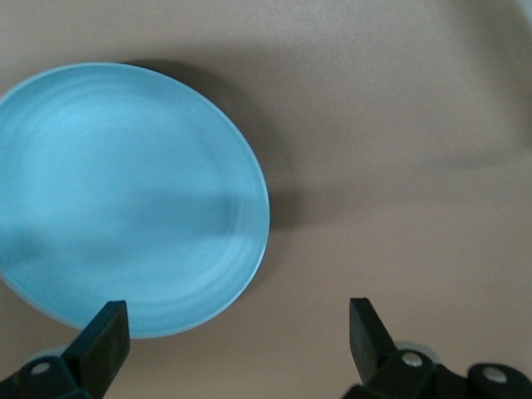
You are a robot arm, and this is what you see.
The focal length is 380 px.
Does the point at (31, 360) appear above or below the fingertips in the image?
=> below
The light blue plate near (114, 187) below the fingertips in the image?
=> no
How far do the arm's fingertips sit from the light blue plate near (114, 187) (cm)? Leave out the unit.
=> 15.0
